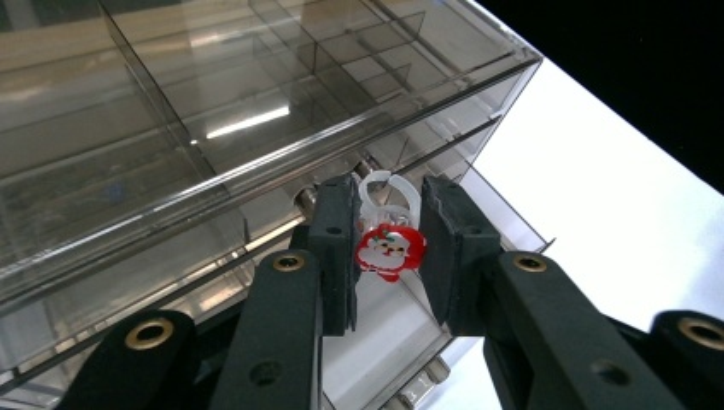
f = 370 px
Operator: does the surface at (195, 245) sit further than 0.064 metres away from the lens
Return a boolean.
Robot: True
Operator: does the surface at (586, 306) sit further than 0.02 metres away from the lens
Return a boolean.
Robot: True
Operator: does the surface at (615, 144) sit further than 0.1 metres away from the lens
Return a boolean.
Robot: True
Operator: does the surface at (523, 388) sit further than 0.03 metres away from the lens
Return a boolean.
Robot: True
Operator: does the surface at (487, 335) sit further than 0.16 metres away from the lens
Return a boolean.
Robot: False
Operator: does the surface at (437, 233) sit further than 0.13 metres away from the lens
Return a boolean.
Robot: False
